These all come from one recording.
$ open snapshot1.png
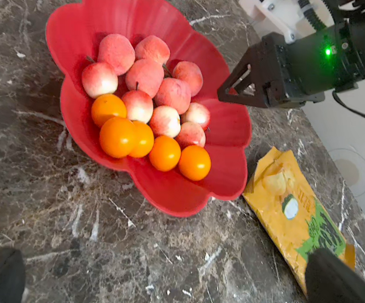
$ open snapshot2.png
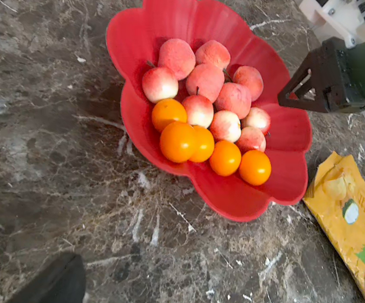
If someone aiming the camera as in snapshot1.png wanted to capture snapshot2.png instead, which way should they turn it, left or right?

Left

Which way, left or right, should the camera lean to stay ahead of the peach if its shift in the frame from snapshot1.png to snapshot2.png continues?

Right

